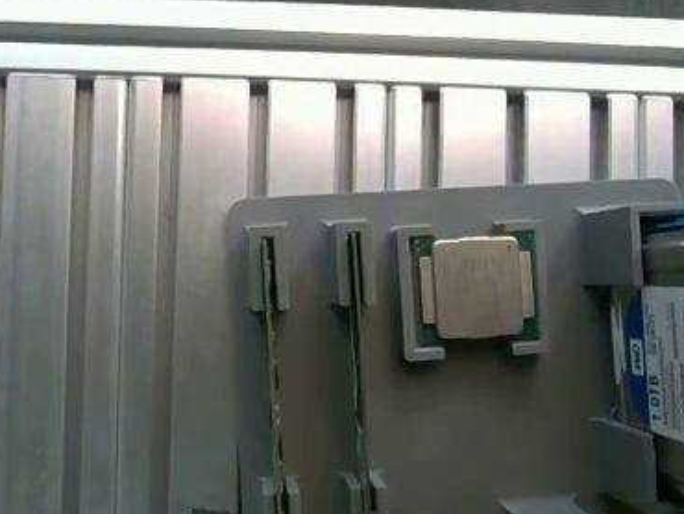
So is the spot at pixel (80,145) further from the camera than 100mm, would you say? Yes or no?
Yes.

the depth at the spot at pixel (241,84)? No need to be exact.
Approximately 33cm.

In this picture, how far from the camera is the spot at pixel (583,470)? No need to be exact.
Approximately 34cm.

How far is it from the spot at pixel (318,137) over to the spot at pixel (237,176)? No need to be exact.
Approximately 4cm.

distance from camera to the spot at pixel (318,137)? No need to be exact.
Approximately 34cm.

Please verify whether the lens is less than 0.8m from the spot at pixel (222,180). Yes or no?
Yes.

